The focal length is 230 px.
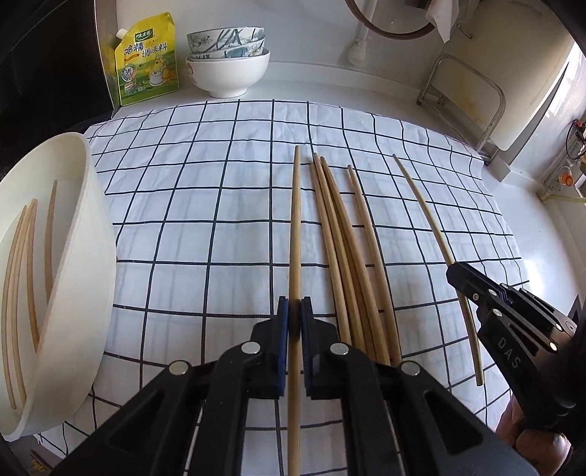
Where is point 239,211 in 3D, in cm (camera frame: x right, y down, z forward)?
(-4.6, -2.3, 19.3)

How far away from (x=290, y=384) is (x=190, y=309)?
8.6 cm

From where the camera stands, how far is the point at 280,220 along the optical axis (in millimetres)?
192

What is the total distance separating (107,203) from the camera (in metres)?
0.182

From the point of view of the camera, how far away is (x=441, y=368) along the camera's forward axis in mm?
137

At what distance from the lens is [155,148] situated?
22.8 cm

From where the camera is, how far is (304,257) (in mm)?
176

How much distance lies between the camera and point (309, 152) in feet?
0.817

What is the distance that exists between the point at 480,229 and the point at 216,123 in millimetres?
366

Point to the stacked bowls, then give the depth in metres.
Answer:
(229, 64), 0.242 metres

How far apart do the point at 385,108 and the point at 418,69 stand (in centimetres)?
17.2

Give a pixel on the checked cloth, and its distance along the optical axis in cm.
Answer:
(204,218), 18.5 cm

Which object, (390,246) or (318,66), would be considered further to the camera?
(318,66)

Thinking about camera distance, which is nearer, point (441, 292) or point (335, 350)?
point (335, 350)

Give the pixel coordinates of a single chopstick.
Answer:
[295, 234]

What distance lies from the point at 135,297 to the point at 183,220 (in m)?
0.077

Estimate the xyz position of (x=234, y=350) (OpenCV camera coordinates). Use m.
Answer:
(-0.021, 0.040, 0.075)

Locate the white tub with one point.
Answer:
[87, 256]

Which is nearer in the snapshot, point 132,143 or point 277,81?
point 132,143

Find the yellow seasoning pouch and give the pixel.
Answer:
[147,66]

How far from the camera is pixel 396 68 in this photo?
1.215 ft

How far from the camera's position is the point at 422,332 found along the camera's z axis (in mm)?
154
